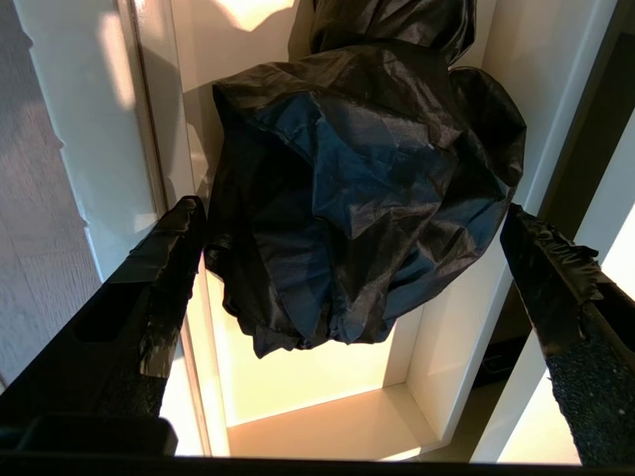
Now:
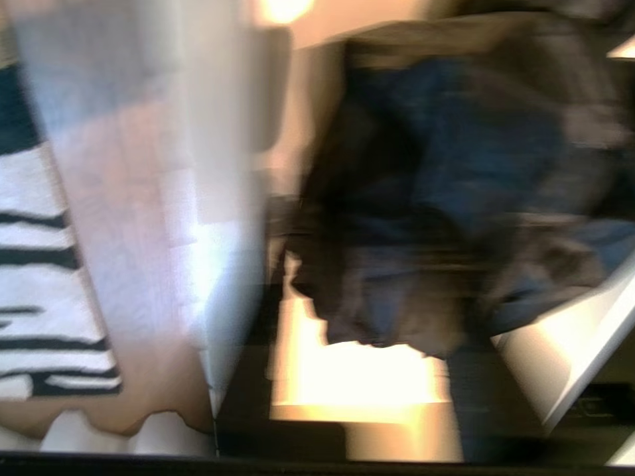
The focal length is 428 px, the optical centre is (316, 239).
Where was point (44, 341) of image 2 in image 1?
out of view
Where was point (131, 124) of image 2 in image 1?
[2, 179]
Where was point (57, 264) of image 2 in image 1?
out of view
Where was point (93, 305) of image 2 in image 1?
out of view
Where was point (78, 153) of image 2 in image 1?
out of view
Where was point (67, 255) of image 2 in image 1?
out of view
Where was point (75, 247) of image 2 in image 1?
out of view
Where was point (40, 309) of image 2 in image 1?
out of view
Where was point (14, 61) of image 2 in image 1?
out of view
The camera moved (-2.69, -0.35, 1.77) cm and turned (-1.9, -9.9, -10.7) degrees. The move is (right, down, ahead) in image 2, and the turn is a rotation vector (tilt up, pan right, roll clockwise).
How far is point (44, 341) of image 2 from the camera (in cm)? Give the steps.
Match in image 1: out of view, so can't triangulate
Estimated depth ≈ 68.9 cm
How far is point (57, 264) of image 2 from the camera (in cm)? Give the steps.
Match in image 1: out of view, so can't triangulate
Estimated depth ≈ 60.5 cm
